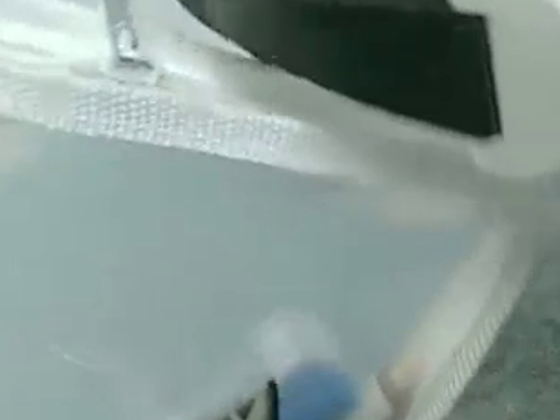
**Question:** Checking: how far is point x=379, y=49 from my camera right now (centimetres)? Return JSON.
**Answer:** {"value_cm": 10.0}

**Question:** Give me the range from the camera to point x=463, y=91. Give it in centimetres. Return JSON.
**Answer:** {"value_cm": 9.5}

**Question:** Estimate the camera's range to point x=492, y=368. Give it in centimetres. Return JSON.
**Answer:** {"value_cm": 32.0}

**Question:** Looking at this photo, what's the depth of point x=357, y=49 (centimetres)? Return JSON.
**Answer:** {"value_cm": 10.3}

**Question:** Point x=488, y=375 is it farther from camera than point x=510, y=131? Return JSON.
**Answer:** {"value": true}

**Question:** Give the depth of point x=424, y=38 relative to the camera. Give it in centimetres. Return JSON.
**Answer:** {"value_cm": 9.3}

